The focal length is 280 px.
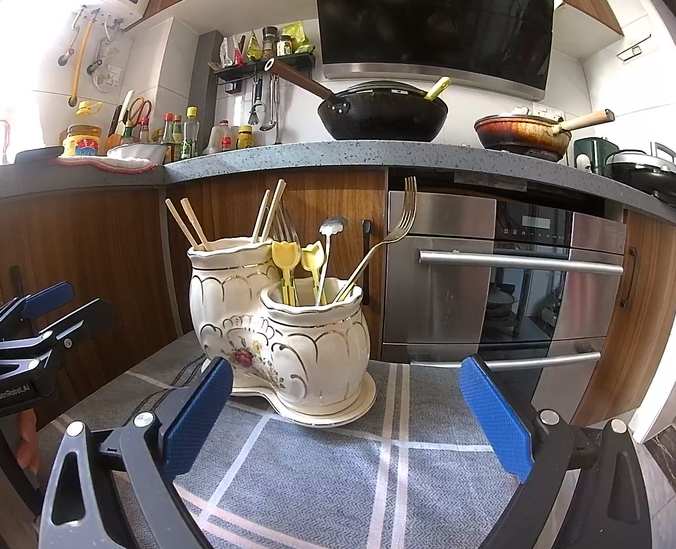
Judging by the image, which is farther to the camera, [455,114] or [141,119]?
[455,114]

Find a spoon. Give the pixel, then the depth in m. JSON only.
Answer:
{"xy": [328, 228], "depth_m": 0.263}

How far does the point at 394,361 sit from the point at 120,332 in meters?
0.550

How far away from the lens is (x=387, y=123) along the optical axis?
0.606 m

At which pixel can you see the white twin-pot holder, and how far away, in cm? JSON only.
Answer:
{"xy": [278, 329], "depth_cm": 19.9}

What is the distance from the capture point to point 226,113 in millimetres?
997

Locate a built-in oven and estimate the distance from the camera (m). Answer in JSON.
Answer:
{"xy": [504, 279], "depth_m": 0.477}

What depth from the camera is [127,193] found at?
16.53 inches

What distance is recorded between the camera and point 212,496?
14.2 centimetres

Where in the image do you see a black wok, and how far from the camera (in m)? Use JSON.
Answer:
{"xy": [383, 116], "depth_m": 0.589}

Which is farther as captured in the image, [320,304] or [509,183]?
[509,183]

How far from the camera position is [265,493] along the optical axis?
152mm

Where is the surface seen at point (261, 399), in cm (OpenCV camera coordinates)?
(-7.9, 12.7, 26.4)

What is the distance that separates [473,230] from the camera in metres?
0.465

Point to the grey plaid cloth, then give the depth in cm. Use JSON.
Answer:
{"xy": [328, 486], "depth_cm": 16.3}

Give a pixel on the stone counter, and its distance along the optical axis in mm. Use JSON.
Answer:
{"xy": [300, 157], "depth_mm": 447}

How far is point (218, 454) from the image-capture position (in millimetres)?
184

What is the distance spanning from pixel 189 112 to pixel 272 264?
0.828 m

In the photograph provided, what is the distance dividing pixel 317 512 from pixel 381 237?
16.80 inches

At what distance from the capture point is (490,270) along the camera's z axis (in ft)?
1.556

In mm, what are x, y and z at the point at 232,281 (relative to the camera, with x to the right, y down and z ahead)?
(-86, 5, 220)

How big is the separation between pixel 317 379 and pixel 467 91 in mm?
1173

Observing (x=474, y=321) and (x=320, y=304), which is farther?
(x=474, y=321)
